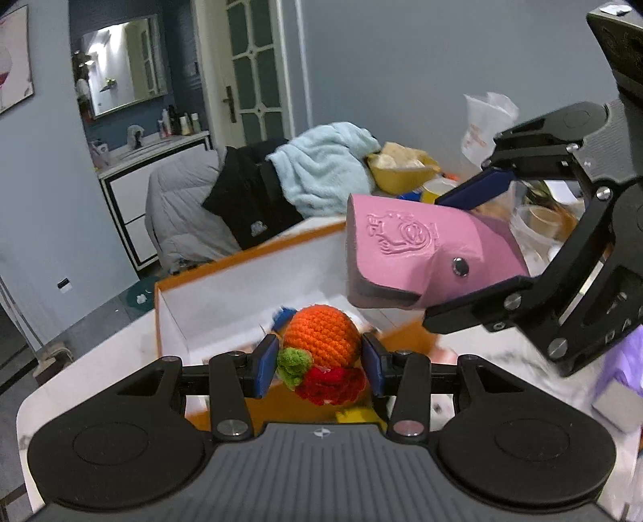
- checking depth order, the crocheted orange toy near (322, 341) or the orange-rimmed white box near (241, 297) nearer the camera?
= crocheted orange toy
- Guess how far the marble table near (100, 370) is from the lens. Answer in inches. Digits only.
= 14.5
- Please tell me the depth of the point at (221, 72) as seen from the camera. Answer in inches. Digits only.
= 58.6
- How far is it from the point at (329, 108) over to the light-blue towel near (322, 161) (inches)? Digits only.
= 19.7
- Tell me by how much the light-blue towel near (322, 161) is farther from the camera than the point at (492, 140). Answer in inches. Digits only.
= 10.0
